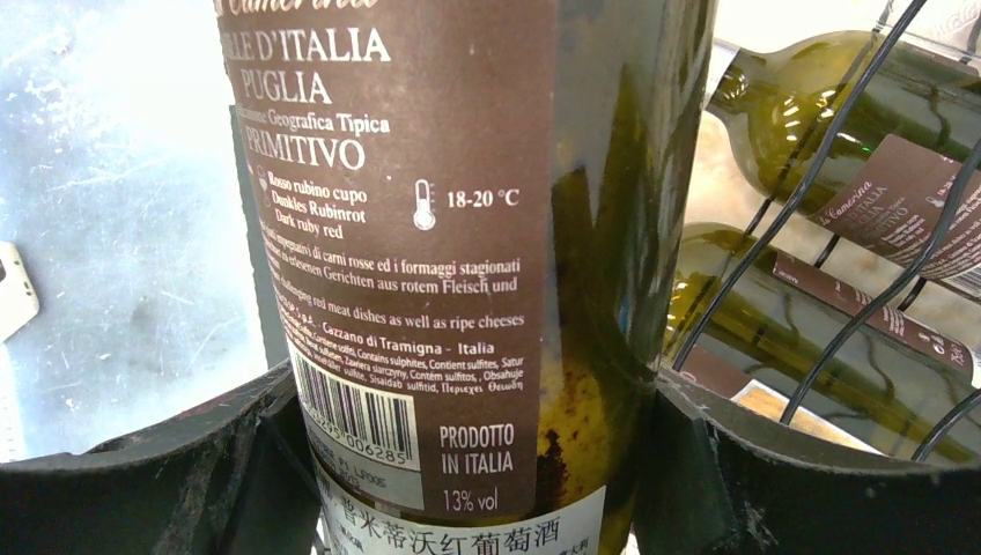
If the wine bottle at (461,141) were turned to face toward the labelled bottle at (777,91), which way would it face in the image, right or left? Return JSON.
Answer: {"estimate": "right"}
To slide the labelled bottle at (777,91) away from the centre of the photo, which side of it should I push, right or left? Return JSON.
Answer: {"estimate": "left"}
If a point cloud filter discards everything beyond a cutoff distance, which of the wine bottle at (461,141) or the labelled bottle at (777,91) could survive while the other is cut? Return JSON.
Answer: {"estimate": "the wine bottle"}
